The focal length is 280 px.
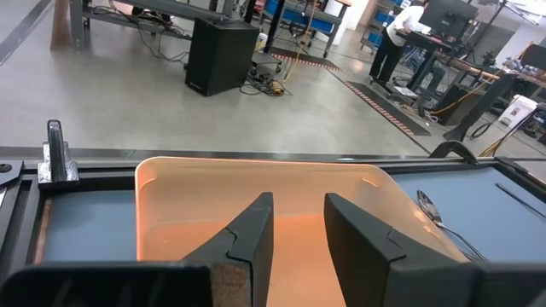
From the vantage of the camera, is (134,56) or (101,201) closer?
(101,201)

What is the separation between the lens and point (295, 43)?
4288 mm

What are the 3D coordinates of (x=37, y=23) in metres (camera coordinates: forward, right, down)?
(2.411, -2.098, -1.174)

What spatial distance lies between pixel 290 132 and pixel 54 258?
215.5 cm

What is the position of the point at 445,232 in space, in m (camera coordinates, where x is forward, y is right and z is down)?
(0.372, 0.232, 0.103)

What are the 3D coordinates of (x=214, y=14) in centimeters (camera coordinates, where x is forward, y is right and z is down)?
(216.7, -47.9, -111.9)

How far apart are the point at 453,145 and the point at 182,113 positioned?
1.77 m

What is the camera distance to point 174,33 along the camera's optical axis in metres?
2.56

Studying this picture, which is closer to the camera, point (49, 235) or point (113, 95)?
point (49, 235)

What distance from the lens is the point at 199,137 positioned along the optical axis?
182.9cm

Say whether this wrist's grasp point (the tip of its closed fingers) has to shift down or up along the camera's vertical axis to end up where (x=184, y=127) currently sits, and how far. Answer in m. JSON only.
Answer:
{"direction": "up", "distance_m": 0.216}

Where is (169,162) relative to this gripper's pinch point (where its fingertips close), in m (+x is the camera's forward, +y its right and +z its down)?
(0.110, -0.094, -0.014)

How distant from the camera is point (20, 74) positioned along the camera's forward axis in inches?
69.05

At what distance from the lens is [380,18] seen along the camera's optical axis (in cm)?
531.0

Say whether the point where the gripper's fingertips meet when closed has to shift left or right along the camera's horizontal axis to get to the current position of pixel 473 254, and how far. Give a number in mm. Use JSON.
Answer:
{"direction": "right", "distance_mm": 246}

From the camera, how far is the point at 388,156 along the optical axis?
2332mm

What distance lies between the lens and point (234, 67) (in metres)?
2.39

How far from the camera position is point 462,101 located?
3.88 m

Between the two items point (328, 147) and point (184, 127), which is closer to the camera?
point (184, 127)

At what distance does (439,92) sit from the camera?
14.209 feet

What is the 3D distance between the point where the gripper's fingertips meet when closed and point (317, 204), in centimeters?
20.6

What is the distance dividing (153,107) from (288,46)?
2769 mm

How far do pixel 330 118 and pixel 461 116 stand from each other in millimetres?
2374

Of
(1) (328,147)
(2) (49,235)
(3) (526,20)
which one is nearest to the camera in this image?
(2) (49,235)

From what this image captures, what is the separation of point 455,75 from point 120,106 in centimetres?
492.8

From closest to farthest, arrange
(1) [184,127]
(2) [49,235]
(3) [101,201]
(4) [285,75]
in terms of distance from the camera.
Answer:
(2) [49,235] < (3) [101,201] < (1) [184,127] < (4) [285,75]

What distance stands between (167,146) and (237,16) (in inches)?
60.37
